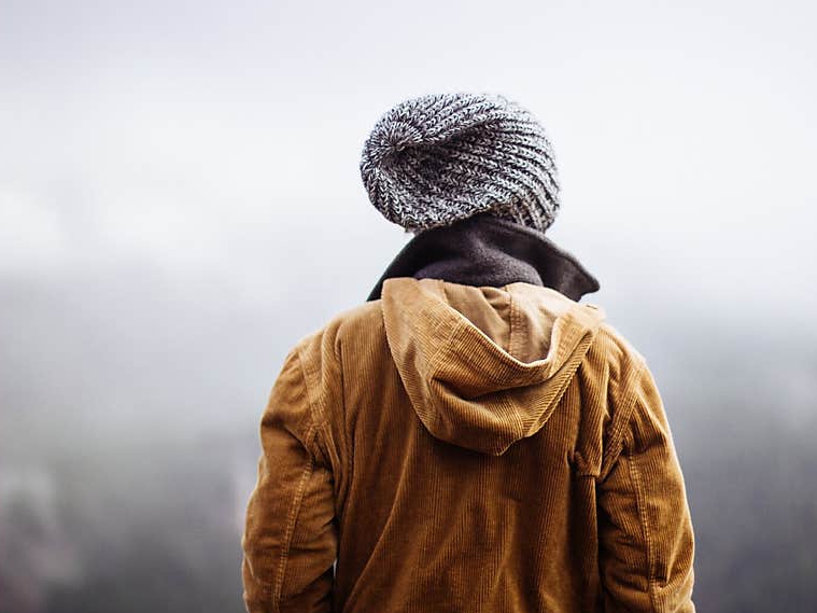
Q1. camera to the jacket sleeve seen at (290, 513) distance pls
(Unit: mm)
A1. 1177

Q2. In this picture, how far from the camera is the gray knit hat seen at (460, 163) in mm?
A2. 1196

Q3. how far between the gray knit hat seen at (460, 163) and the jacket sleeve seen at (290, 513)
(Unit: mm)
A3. 468

